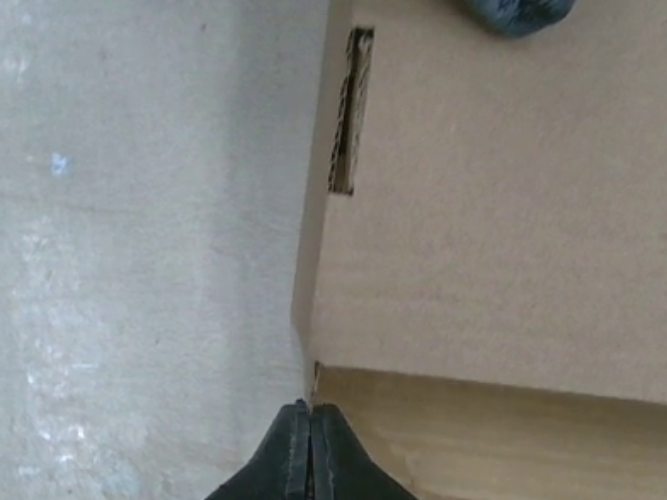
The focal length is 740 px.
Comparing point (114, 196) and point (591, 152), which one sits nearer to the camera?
point (591, 152)

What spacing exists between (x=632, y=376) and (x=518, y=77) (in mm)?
57

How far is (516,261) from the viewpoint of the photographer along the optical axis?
0.132m

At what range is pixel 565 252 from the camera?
133 mm

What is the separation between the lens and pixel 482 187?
13.2 cm

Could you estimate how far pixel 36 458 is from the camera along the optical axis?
18.5 cm

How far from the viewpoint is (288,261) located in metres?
0.185

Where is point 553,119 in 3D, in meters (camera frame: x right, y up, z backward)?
(0.039, 0.023, -0.133)

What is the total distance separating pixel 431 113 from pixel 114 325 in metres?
0.099

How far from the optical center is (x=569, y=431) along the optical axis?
0.571ft

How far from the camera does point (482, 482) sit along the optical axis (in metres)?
0.171

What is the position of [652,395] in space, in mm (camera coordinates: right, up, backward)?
(57, -26, -132)

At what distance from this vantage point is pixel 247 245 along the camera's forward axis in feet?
0.604

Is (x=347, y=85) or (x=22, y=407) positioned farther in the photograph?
(x=22, y=407)

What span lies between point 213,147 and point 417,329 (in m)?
0.079

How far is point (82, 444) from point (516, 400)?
0.356 feet

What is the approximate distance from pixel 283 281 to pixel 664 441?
0.326 feet

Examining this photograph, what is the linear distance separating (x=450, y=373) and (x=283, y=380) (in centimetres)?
6.7

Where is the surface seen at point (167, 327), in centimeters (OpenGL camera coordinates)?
(-4.2, -2.0, -18.4)

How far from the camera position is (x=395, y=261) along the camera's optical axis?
13.1 cm

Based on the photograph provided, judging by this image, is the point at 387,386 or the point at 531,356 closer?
the point at 531,356
